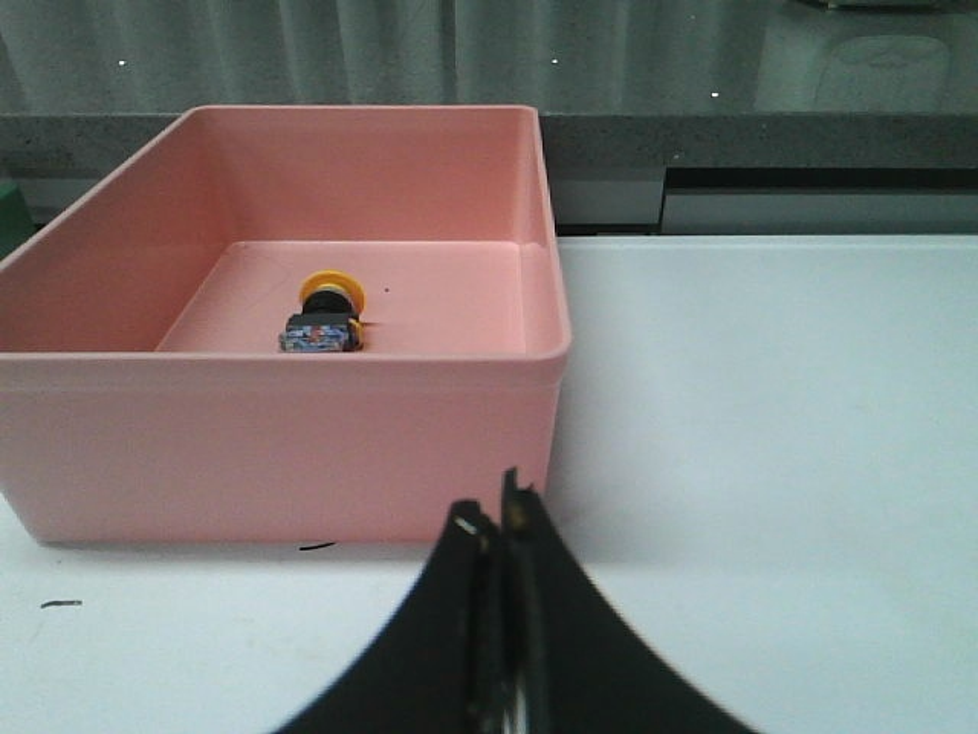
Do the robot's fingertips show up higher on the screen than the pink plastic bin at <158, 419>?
no

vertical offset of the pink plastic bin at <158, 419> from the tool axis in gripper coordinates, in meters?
down 0.05

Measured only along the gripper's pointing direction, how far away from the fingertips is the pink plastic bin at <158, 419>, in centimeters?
15

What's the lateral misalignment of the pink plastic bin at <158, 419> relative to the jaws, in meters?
left 0.12

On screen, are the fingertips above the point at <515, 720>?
yes

